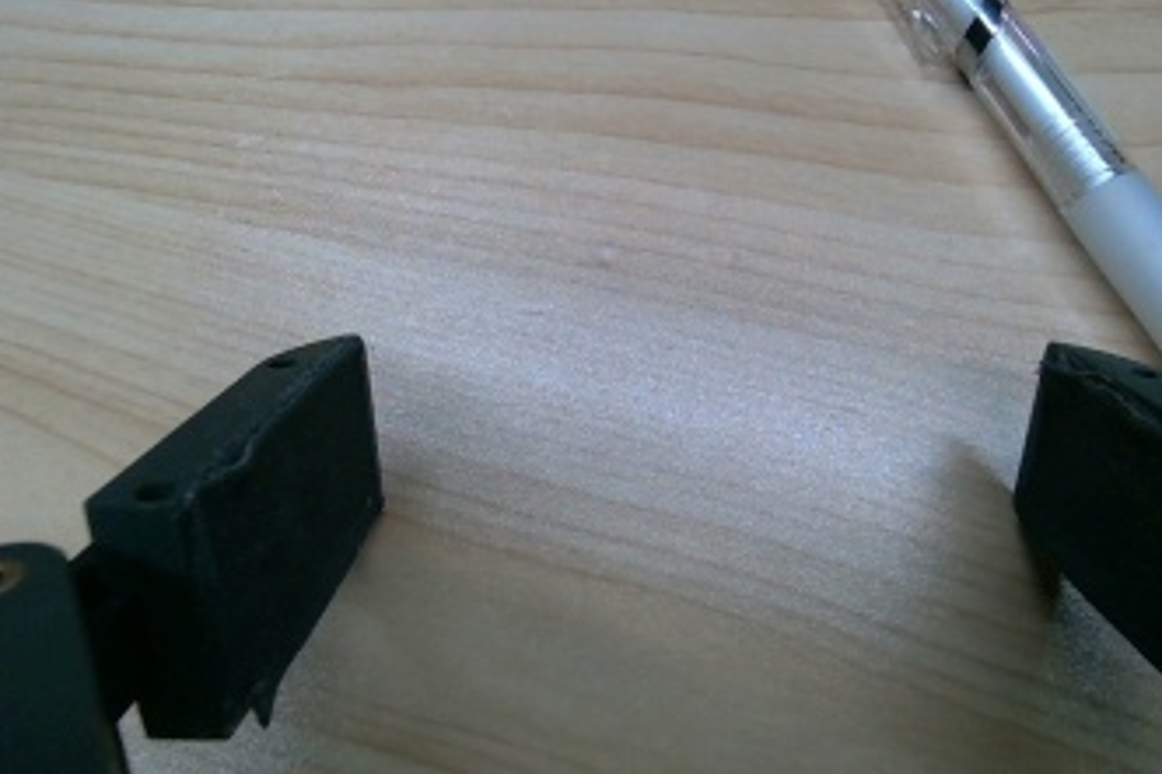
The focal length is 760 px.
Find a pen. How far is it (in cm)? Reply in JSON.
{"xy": [971, 33], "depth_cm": 12.8}
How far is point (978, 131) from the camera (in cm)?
12.9
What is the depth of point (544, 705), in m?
0.089
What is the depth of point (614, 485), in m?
0.101
